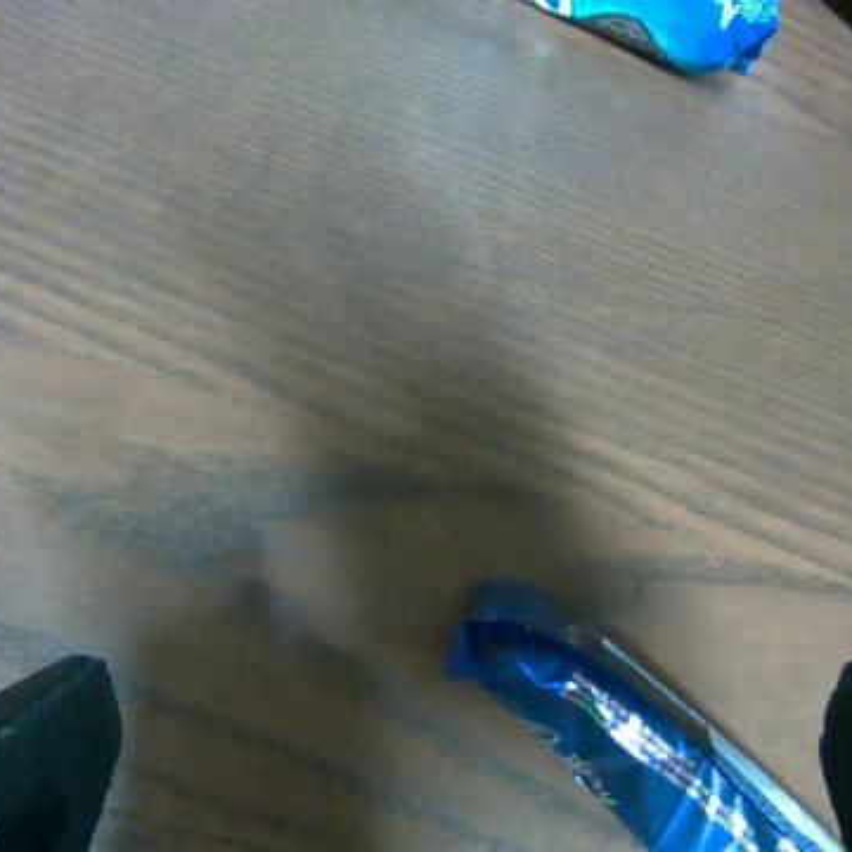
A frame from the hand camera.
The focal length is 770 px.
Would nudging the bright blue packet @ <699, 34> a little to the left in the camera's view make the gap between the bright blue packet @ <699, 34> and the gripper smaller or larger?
smaller
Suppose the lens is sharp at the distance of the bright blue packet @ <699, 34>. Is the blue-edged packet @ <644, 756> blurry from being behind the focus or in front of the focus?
in front of the focus
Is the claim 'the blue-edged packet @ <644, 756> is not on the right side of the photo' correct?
no
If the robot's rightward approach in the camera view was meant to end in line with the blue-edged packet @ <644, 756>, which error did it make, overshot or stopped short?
stopped short
